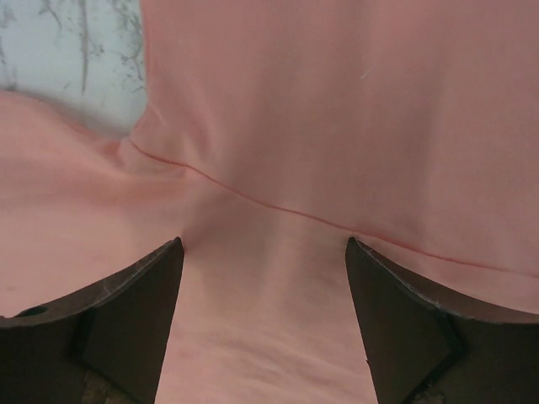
How far is the wrinkled pink cloth at (304, 125) displaced sideways from the gripper fingers? 0.7 inches to the right.
how far do the fingers have to go forward to get to the wrinkled pink cloth at (304, 125) 1.5 inches.
